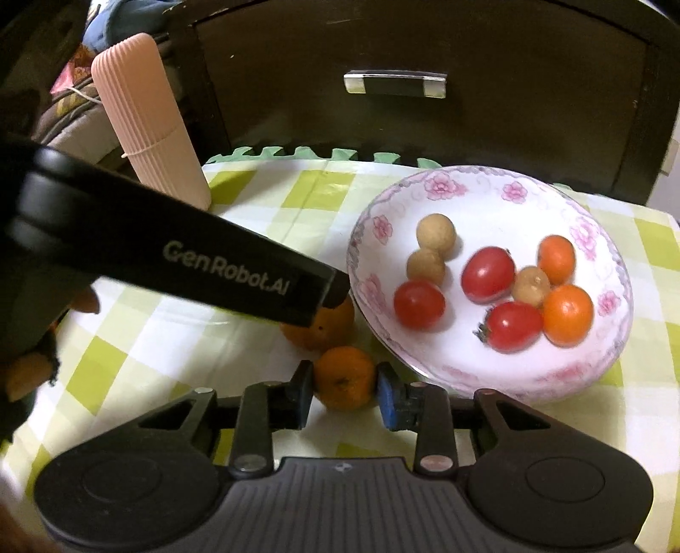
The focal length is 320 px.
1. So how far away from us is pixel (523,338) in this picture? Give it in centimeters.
14.5 cm
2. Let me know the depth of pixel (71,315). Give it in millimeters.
225 mm
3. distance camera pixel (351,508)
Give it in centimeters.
4.5 cm
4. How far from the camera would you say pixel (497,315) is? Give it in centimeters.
14.9 cm
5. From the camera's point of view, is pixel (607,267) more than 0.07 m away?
yes
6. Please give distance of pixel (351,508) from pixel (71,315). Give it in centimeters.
32.3 cm
